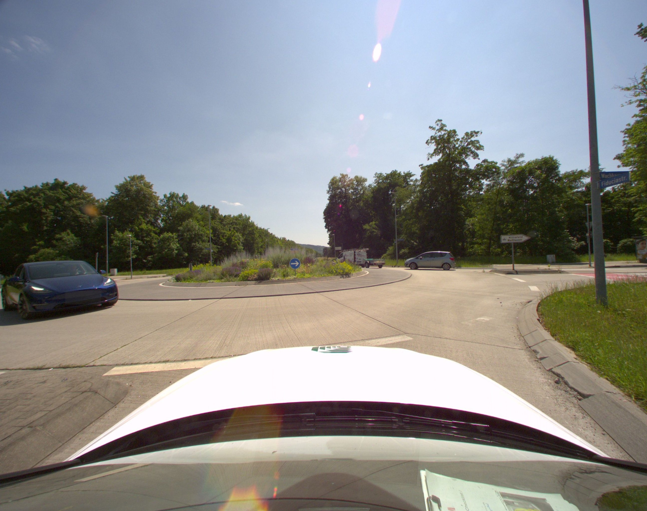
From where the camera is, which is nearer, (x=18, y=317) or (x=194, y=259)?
(x=18, y=317)

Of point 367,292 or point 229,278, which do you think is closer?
point 367,292

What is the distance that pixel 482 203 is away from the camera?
117 ft

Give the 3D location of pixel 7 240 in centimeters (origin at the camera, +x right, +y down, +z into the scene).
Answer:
(-4923, -209, 3713)

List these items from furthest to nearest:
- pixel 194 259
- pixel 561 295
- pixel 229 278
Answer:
pixel 194 259
pixel 229 278
pixel 561 295

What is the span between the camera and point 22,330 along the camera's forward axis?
5569 millimetres

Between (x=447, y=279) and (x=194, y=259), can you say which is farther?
(x=194, y=259)

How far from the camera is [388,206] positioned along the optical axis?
193ft

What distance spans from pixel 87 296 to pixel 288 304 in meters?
6.16

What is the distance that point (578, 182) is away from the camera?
39.8 metres

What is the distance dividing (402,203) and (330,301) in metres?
42.2

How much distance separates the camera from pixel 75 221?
43132mm

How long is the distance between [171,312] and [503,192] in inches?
1693

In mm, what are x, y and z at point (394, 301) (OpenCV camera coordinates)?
(2034, 1425, 7434)

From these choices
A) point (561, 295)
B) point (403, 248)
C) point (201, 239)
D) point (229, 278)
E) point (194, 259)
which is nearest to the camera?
point (561, 295)

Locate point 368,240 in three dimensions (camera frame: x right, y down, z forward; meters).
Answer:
(8.73, -2.98, 52.08)

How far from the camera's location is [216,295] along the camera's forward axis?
352 inches

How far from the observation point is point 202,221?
5650 centimetres

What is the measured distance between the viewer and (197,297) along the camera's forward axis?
28.7 feet

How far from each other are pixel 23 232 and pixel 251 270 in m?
51.4

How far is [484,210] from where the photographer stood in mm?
37397

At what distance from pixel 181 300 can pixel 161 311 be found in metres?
1.75

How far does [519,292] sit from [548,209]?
27793mm
